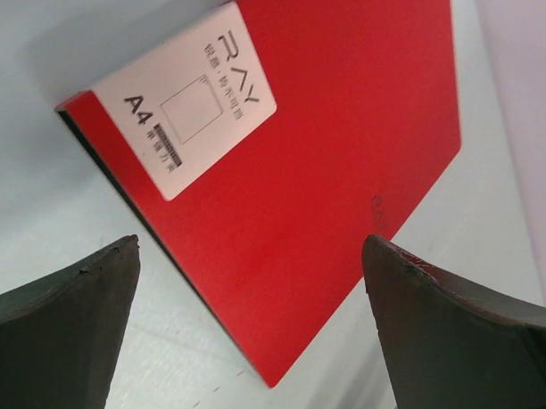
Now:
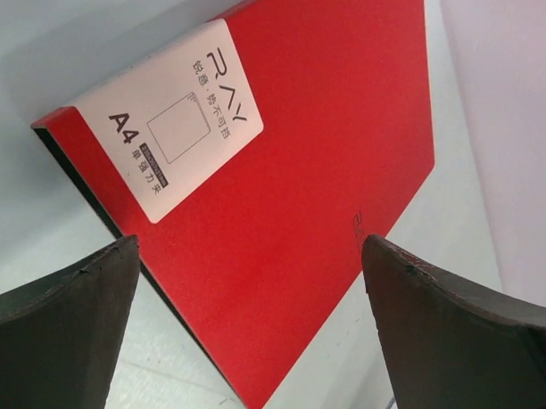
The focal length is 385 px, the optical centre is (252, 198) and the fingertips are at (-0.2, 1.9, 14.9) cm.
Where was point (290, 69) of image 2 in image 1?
[303, 50]
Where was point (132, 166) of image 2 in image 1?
[147, 146]
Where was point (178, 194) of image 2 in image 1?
[192, 173]
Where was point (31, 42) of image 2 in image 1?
[53, 30]
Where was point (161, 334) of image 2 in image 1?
[179, 307]
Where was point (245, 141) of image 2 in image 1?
[258, 121]
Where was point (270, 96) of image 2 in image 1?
[283, 78]
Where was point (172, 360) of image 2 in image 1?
[190, 331]
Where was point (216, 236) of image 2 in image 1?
[230, 214]
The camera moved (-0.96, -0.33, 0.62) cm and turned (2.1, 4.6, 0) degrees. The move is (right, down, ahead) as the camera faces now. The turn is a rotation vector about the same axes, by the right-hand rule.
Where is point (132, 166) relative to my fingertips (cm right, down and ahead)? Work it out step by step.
In image 1: (147, 146)
Lens distortion: small
Corrected for the turn = (147, 146) rotated by (-2.1, -4.6, 0) degrees = (114, 159)
Disparity in x = 114 - 132 = -18 px
Pixels from centre = 114 - 252 = -138 px
Depth = (focal length * move right - pixels from centre * move ahead) / disparity = (385 * (-0.96) - (-138) * 0.62) / (-18) = (-369.6 - (-85.56)) / (-18) = -284.04 / (-18) = 15.8 cm
Right of the camera = (x - centre x) * depth / focal length = (132 - 252) * 15.8 / 385 = -4.9 cm
Down from the camera = (y - centre y) * depth / focal length = (166 - 198) * 15.8 / 385 = -1.3 cm
From the fingertips = (right, down, depth) - fingertips = (-4.9, -1.3, 15.8) - (-0.2, 1.9, 14.9) = (-4.7, -3.2, 0.9) cm
Would closing now pinch that exact spot? no
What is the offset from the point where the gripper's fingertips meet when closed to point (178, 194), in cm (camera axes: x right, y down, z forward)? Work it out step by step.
In image 1: (192, 173)
Lens distortion: small
Corrected for the turn = (192, 173) rotated by (-2.1, -4.6, 0) degrees = (160, 187)
Disparity in x = 160 - 178 = -18 px
Pixels from centre = 160 - 252 = -92 px
Depth = (focal length * move right - pixels from centre * move ahead) / disparity = (385 * (-0.96) - (-92) * 0.62) / (-18) = (-369.6 - (-57.04)) / (-18) = -312.56 / (-18) = 17.4 cm
Right of the camera = (x - centre x) * depth / focal length = (178 - 252) * 17.4 / 385 = -3.3 cm
Down from the camera = (y - centre y) * depth / focal length = (194 - 198) * 17.4 / 385 = -0.2 cm
From the fingertips = (right, down, depth) - fingertips = (-3.3, -0.2, 17.4) - (-0.2, 1.9, 14.9) = (-3.1, -2.1, 2.5) cm
Would closing now pinch that exact spot? no
